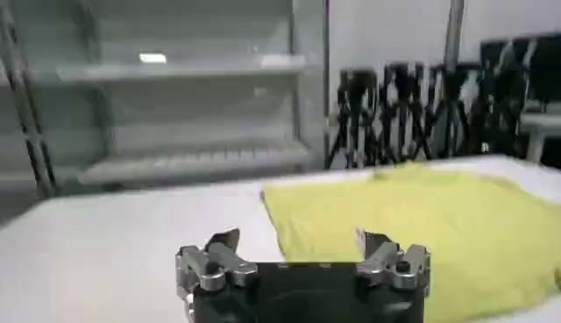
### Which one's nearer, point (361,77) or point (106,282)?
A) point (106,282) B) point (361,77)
A)

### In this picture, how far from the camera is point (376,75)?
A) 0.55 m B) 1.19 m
B)

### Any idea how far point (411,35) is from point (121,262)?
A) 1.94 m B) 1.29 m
A)

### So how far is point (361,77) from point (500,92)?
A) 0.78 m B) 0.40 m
A)

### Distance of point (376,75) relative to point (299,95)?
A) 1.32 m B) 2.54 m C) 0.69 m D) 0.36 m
D)

